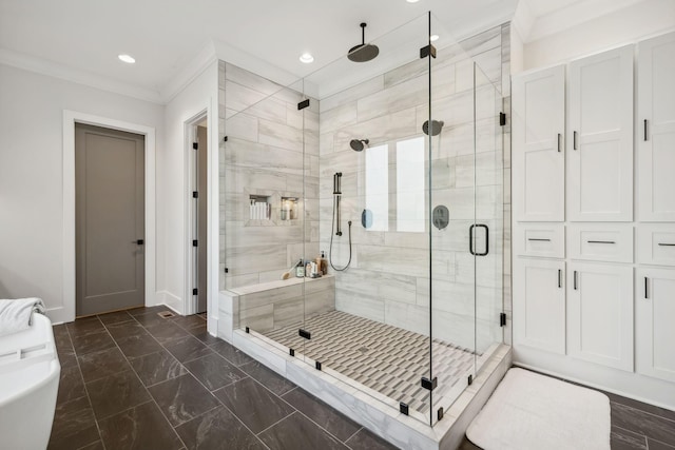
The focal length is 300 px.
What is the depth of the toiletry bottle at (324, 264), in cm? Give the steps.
Edge pixels: (323, 250), (323, 275)
True size: about 25.6 cm
Size in the image = 275 - 250 = 25 px
Depth = focal length * true size / size in the image = 300 * 25.6 / 25 = 307.2 cm
